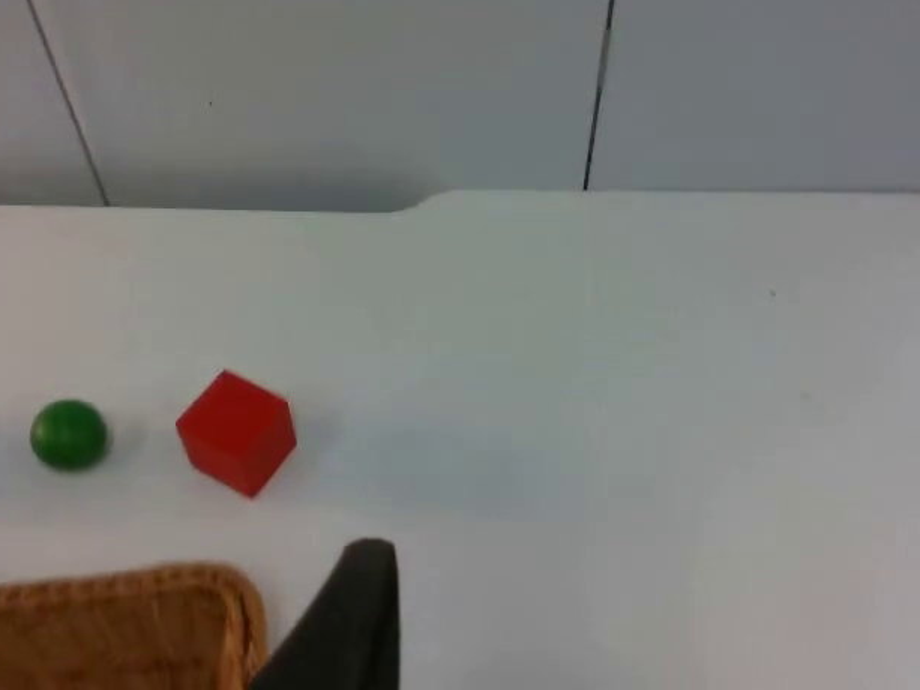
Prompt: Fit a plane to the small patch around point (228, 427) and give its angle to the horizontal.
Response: 1°

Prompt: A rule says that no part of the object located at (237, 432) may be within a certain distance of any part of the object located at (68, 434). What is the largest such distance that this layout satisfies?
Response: 5 centimeters

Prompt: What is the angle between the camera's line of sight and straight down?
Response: 40°

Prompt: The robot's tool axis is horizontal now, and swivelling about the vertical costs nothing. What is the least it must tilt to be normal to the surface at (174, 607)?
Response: 16°

